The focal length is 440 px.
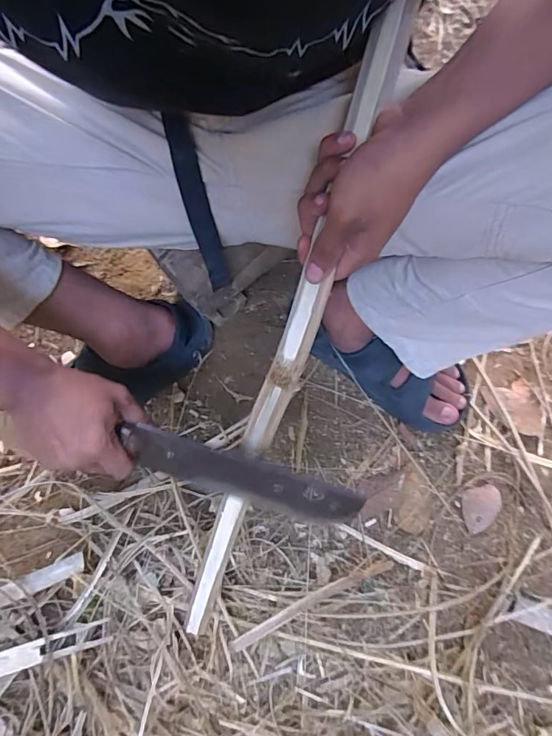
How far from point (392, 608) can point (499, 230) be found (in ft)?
1.389

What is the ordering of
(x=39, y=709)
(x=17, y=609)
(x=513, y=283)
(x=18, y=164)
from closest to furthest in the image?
(x=513, y=283) → (x=18, y=164) → (x=39, y=709) → (x=17, y=609)

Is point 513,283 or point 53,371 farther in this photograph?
point 53,371

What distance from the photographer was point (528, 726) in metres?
0.438

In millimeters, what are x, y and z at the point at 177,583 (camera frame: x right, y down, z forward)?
(-116, 255, 513)

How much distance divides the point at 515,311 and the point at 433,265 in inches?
3.16

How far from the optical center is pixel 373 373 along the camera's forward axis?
0.550 m

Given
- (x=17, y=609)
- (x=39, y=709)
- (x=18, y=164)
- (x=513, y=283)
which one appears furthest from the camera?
(x=17, y=609)

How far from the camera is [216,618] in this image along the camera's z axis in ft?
1.596

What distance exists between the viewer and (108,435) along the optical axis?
15.20 inches

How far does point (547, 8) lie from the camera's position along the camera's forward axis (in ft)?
0.876

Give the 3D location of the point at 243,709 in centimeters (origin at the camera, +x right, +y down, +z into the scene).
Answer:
(-3.3, 36.0, 45.0)

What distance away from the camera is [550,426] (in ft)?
1.884

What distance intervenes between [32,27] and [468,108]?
24.8cm

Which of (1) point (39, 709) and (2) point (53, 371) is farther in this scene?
(1) point (39, 709)

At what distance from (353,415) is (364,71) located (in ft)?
1.271

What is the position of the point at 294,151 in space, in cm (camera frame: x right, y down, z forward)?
(1.7, -18.4, 38.2)

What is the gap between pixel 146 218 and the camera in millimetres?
431

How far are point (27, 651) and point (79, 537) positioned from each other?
0.124m

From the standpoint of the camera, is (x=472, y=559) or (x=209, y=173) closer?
(x=209, y=173)

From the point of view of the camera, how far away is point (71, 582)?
518mm

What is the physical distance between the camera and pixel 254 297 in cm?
65.4

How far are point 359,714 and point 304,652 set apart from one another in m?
0.080
